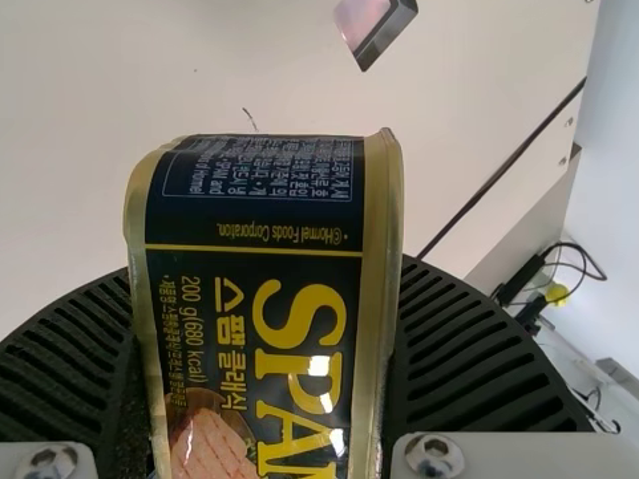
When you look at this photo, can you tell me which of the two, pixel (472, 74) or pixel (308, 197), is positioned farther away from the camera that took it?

pixel (472, 74)

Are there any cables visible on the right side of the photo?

Yes, there are

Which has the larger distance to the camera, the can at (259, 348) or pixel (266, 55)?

pixel (266, 55)

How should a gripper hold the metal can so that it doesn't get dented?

Grip its sides firmly but gently

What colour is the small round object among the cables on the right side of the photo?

Yellow

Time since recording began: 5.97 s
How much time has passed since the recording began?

5.97 seconds have passed since the recording began.

